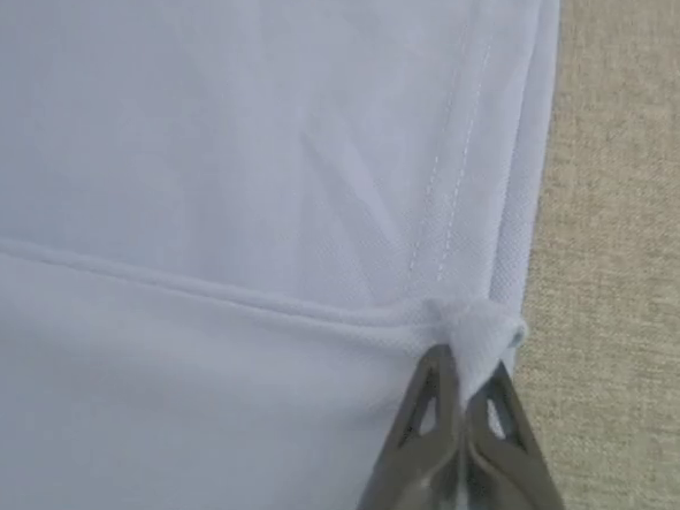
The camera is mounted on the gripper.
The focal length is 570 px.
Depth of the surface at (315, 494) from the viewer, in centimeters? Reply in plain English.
The distance from the camera to the surface at (315, 494) is 10.9 cm.

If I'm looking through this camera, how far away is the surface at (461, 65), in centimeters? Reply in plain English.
The camera is separated from the surface at (461, 65) by 15.3 cm.

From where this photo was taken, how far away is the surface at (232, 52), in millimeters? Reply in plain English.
In camera coordinates, the surface at (232, 52) has a depth of 167 mm.

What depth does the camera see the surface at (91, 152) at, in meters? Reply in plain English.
The camera is separated from the surface at (91, 152) by 0.156 m.

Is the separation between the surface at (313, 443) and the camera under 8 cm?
No.

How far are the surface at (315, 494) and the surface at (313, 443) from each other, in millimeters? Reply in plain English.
The distance separating the surface at (315, 494) and the surface at (313, 443) is roughly 10 mm.

